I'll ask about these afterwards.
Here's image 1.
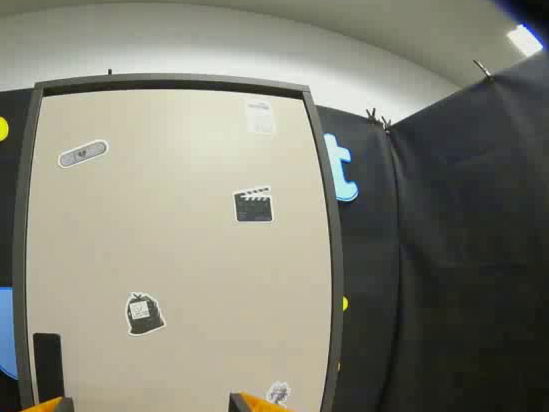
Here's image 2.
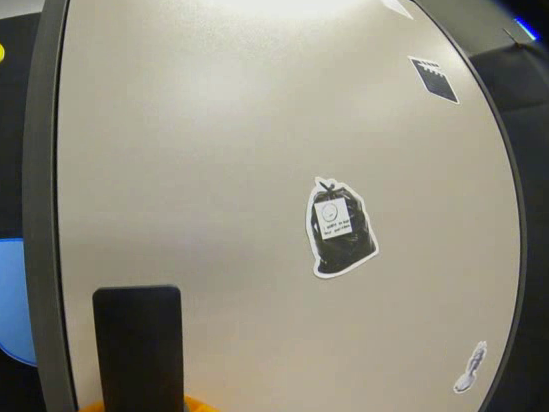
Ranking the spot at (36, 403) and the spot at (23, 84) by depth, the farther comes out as the spot at (23, 84).
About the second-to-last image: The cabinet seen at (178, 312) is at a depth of 31 cm.
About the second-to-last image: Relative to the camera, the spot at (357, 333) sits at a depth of 99 cm.
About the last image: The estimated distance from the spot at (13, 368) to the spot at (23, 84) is 68 cm.
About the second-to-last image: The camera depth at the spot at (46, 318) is 26 cm.
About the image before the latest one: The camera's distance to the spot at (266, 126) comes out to 41 cm.
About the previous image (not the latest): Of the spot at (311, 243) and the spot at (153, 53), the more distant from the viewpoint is the spot at (153, 53).
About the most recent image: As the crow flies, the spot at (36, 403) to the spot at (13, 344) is 16 cm.
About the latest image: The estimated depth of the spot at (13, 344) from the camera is 40 cm.
